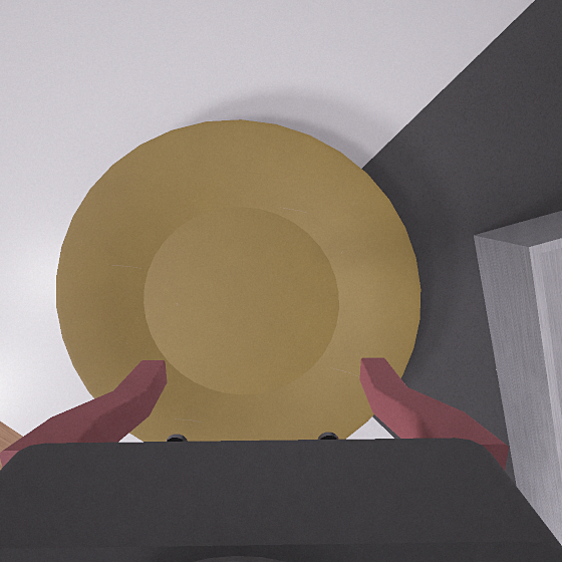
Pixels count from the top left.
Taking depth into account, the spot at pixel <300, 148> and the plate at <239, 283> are 9.4 centimeters apart.
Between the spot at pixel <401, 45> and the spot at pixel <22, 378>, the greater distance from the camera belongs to the spot at pixel <22, 378>.
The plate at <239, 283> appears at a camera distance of 25.2 centimeters.
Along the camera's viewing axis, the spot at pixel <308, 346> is 26.3 centimeters out.
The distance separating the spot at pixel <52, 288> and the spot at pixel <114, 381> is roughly 7.7 centimeters.
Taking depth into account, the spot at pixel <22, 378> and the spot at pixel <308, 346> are 20.8 centimeters apart.
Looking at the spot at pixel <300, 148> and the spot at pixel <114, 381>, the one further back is the spot at pixel <114, 381>.
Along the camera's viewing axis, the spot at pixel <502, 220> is 24.8 centimeters out.
